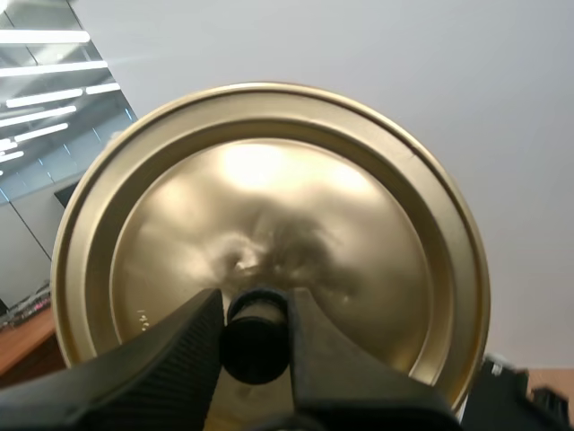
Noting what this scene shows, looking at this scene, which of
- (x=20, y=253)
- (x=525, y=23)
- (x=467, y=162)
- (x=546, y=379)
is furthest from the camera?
(x=20, y=253)

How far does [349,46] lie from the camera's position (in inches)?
16.24

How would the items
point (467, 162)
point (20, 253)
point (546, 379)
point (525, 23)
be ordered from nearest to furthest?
point (525, 23)
point (467, 162)
point (546, 379)
point (20, 253)

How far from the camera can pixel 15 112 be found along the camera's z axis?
3082mm

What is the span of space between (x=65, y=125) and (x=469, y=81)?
376.2cm

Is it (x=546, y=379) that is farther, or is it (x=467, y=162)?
(x=546, y=379)

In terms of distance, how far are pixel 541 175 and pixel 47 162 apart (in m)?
3.815

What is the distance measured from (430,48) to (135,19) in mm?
395

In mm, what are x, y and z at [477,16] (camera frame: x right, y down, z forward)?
(192, -206, 360)

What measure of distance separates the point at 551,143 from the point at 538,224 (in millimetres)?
110

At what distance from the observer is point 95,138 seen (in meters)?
3.322

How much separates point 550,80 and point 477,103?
0.071m

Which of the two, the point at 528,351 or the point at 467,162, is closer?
the point at 467,162

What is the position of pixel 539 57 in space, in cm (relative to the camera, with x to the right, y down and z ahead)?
(26.1, -16.6, 36.6)

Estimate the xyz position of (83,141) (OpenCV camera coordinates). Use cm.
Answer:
(-200.0, -69.9, 330.0)

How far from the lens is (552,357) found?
1.775 feet

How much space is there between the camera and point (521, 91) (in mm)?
385

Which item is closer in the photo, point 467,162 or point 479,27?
point 479,27

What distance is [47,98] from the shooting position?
3.144 metres

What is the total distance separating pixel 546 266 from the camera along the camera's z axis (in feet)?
1.556

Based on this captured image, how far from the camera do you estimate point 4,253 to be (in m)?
2.888

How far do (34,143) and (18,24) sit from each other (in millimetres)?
1001

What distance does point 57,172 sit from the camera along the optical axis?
323.3 cm
